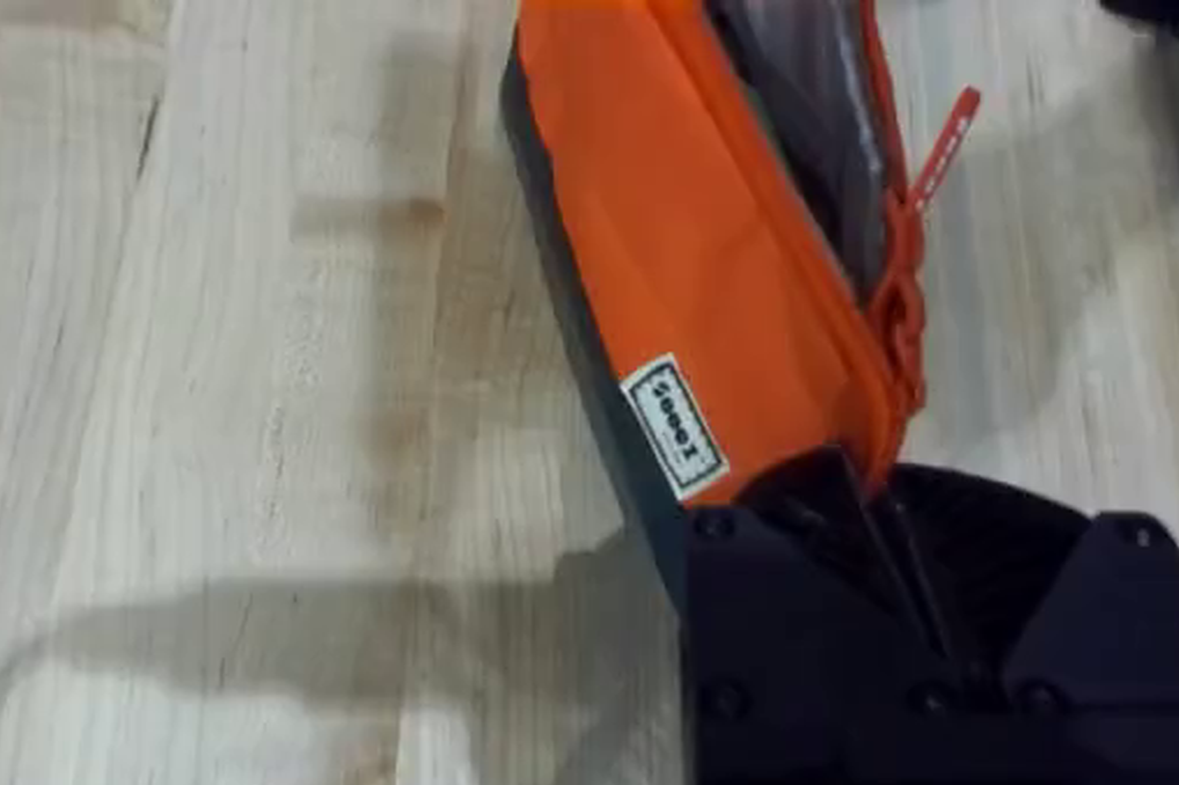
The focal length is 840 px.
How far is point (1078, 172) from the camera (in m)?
0.370
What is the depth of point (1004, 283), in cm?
34.2
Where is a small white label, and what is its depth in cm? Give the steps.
Position in the image: (675, 427)
Edge pixels: (643, 364), (706, 488)
Size in pixels = sqrt((706 - 643)**2 + (488 - 364)**2) = 139 px
Real size ~ 3.5 cm
Depth = focal length * real size / size in pixels = 840 * 3.5 / 139 = 21.2 cm
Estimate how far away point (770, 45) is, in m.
0.239
